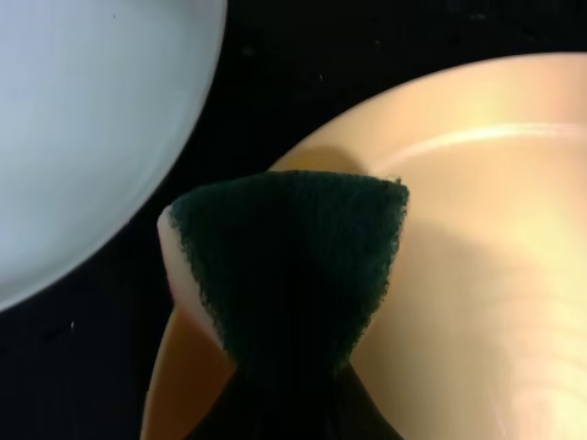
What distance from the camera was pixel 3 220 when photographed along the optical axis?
113 millimetres

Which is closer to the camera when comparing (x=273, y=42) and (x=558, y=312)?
(x=558, y=312)

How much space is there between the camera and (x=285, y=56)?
12.3 centimetres

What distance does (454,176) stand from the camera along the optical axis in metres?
0.112

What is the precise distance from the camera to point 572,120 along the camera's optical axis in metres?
0.107

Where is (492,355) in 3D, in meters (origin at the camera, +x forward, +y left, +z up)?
(0.103, -0.052, -0.035)

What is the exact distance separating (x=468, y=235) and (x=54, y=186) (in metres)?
0.119

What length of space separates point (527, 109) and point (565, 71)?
1.2cm

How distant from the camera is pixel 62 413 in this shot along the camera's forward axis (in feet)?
0.364

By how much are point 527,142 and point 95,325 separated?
13.4 cm

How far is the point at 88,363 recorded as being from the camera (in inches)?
4.45

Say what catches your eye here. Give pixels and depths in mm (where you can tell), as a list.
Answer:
- green-faced sponge (290, 262)
- mint plate (34, 147): 117 mm

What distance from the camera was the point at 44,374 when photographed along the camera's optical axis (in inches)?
4.48

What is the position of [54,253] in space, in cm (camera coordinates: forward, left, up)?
(11.0, 6.7, -0.9)

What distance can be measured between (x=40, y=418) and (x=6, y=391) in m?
0.014

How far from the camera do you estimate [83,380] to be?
0.112 meters
